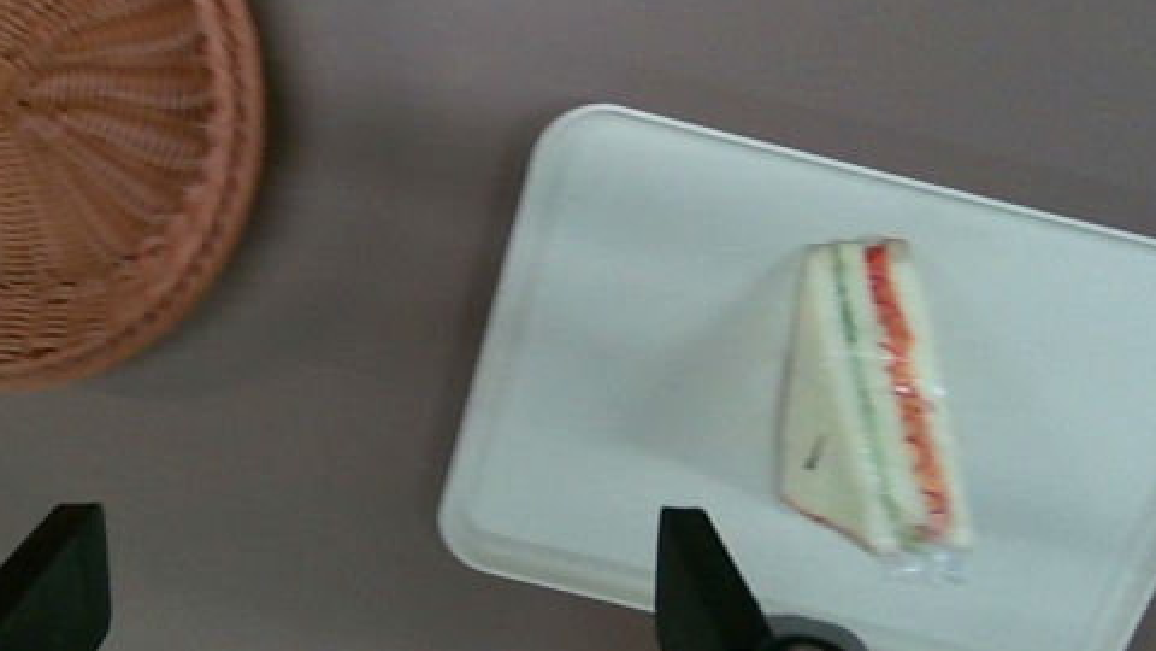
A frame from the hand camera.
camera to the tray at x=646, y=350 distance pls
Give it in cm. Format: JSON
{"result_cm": 48.5}
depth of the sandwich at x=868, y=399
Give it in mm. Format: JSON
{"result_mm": 417}
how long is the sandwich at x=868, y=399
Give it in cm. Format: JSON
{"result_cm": 14.8}
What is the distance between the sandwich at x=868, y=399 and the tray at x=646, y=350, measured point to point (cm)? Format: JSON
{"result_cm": 11.0}
